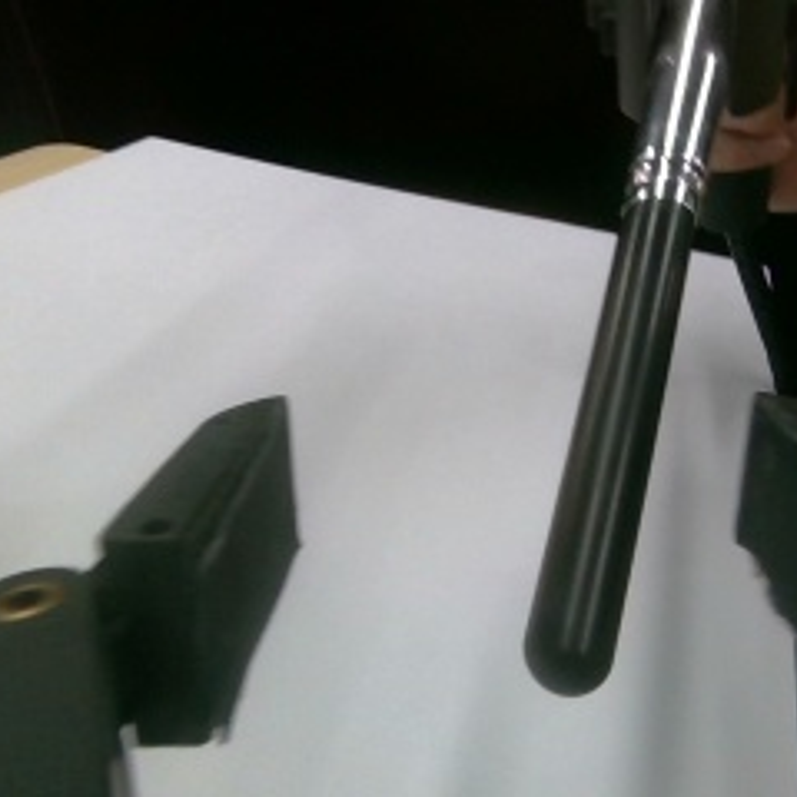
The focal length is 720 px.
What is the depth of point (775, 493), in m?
0.091
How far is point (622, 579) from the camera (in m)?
0.094
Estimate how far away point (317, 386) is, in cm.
33.1
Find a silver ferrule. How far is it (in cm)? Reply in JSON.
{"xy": [689, 64], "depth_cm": 11.9}
